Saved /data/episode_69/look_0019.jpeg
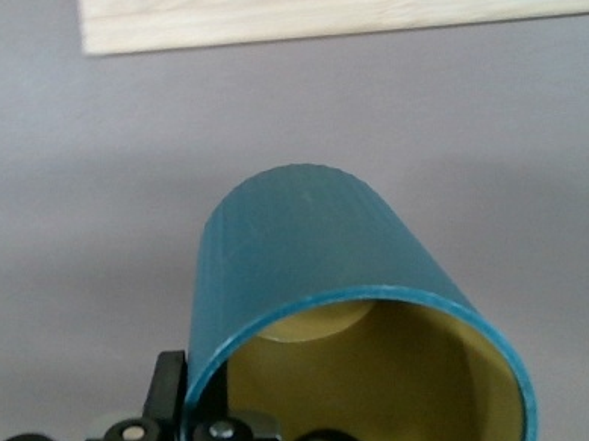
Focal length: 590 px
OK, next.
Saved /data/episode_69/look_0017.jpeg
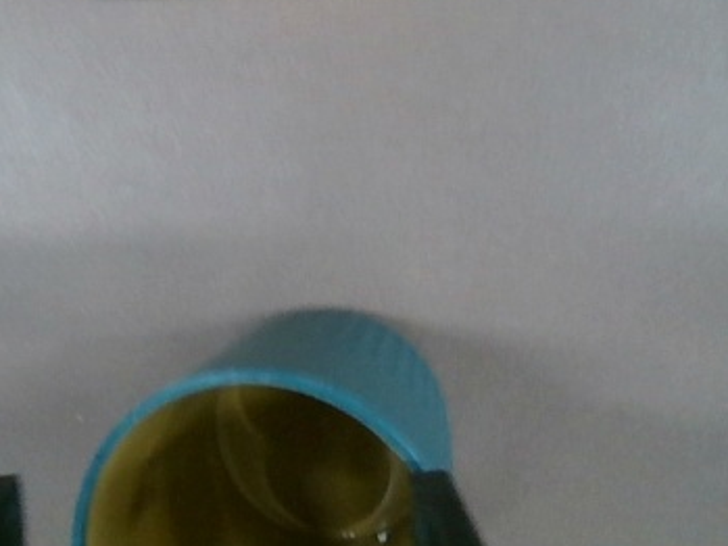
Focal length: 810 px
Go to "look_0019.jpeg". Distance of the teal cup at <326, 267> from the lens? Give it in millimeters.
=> 138
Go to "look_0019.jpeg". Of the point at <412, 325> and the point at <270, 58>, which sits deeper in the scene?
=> point at <270, 58>
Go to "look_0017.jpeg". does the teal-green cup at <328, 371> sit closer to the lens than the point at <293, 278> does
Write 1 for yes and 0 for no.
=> 1
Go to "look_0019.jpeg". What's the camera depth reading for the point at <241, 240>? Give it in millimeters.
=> 167
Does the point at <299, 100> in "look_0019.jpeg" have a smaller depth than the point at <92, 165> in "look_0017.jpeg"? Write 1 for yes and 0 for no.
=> 0
